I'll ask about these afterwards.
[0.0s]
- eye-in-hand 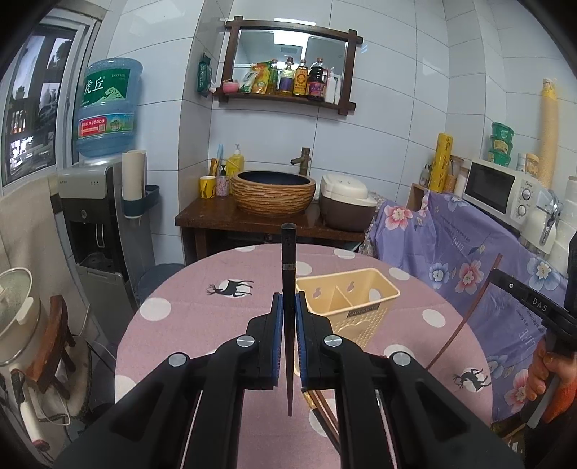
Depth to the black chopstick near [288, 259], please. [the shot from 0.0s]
10.3 cm
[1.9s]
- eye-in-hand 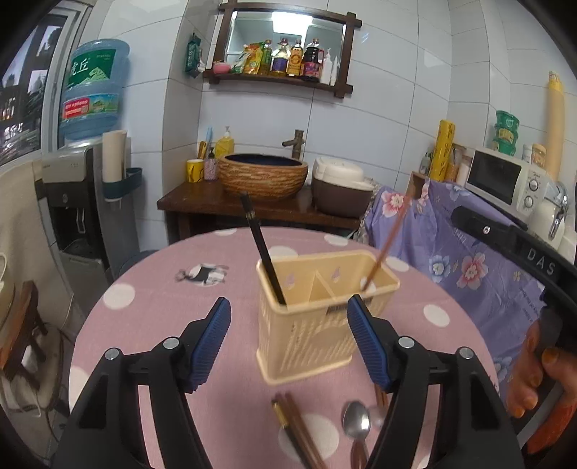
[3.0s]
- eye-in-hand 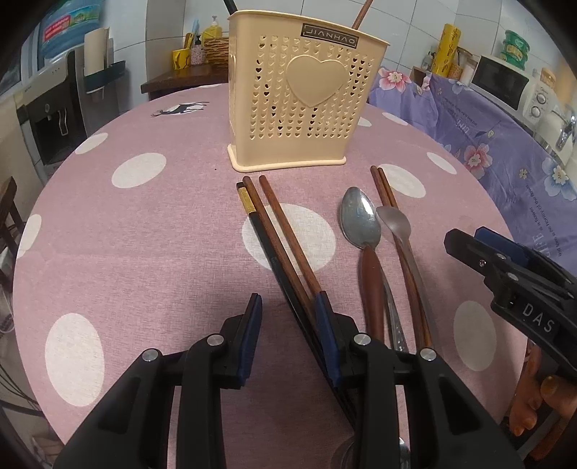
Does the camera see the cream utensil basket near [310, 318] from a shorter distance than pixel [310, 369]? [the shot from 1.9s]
yes
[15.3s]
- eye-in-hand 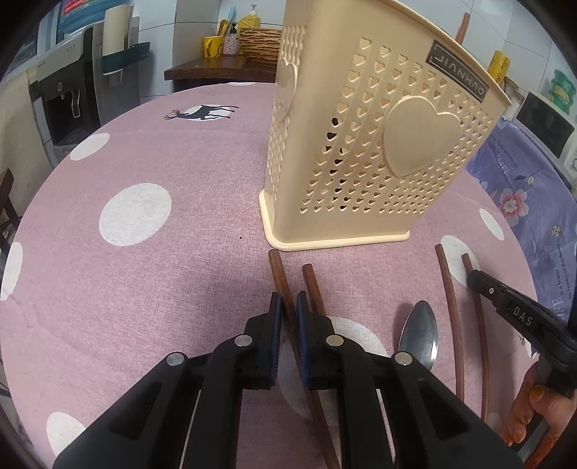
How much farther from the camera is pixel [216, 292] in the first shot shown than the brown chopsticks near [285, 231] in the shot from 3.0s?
30.0 cm
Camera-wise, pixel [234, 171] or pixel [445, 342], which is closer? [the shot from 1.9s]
pixel [445, 342]
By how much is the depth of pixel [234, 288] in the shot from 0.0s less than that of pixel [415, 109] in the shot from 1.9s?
50.7 cm
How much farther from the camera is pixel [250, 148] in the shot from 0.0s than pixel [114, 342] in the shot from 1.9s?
90.9 cm
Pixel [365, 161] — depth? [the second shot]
115.9 cm
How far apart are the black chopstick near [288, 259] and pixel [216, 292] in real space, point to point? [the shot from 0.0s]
41.0 cm
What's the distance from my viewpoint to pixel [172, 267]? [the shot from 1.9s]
41.8 cm
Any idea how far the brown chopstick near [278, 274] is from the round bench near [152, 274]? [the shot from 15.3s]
8.5 cm
